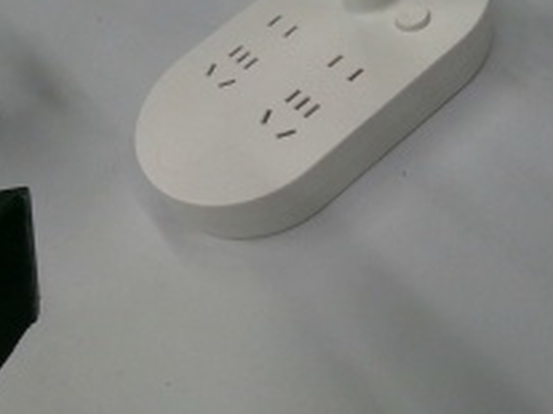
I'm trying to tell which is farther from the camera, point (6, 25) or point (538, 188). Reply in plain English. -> Farther: point (6, 25)
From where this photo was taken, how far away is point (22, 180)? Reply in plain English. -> The camera is 12.2 in from point (22, 180).
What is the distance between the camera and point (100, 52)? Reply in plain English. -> Approximately 13.7 in.
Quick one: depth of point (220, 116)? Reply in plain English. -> About 9.8 in from the camera.
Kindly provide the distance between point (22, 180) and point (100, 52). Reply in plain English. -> I'd say 3.7 in.
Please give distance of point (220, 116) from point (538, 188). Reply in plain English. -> That's roughly 5.1 in.
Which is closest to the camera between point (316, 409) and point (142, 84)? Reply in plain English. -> Point (316, 409) is closest.
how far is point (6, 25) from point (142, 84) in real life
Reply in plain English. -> 5.8 in
